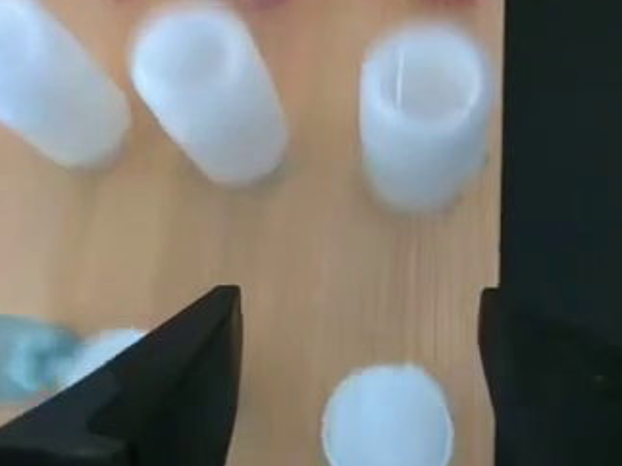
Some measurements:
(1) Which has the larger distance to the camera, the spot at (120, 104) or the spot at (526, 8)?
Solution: The spot at (526, 8), it's more distant.
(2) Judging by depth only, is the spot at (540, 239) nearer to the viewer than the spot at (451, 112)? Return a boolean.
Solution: False
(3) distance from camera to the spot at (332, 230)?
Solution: 187 mm.
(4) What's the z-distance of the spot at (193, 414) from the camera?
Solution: I'd say 76 mm.
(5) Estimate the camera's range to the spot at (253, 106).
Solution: Its depth is about 159 mm.
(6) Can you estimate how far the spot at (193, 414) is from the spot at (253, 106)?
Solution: Estimated: 99 mm.
